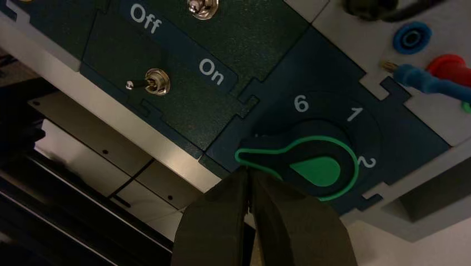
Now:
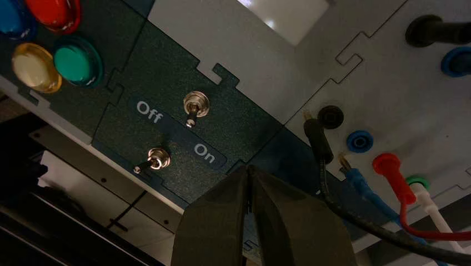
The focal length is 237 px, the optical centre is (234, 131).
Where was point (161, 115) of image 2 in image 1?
[159, 22]
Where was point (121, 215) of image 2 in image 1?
[122, 187]
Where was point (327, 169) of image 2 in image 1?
[364, 83]
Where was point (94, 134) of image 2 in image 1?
[82, 56]
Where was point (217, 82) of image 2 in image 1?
out of view
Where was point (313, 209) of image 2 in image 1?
on the gripper
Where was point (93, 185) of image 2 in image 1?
[94, 157]
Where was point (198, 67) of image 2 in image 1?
out of view
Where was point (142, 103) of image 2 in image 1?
[137, 7]
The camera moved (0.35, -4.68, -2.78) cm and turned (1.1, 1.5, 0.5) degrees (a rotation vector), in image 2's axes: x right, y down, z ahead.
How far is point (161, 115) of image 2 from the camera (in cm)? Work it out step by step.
Match in image 1: (159, 22)
Lens distortion: small
Corrected for the turn = (159, 22) rotated by (-1.1, -1.5, -0.5) degrees = (152, 27)
Shift in y = 27 - 115 = -88 px
Pixels from centre = 27 - 131 = -104 px
Depth = (focal length × move down - pixels from centre × move ahead) / shift = (237 × (-4.68) - (-104) × (-2.78)) / (-88) = (-1109.16 - 289.12) / (-88) = -1398.28 / (-88) = 15.9 cm
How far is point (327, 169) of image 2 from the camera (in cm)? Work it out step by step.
Match in image 1: (364, 83)
Lens distortion: small
Corrected for the turn = (364, 83) rotated by (-1.1, -1.5, -0.5) degrees = (355, 87)
Shift in y = 87 - 169 = -82 px
Pixels from centre = 87 - 131 = -44 px
Depth = (focal length × move down - pixels from centre × move ahead) / shift = (237 × (-4.68) - (-44) × (-2.78)) / (-82) = (-1109.16 - 122.32) / (-82) = -1231.48 / (-82) = 15.0 cm
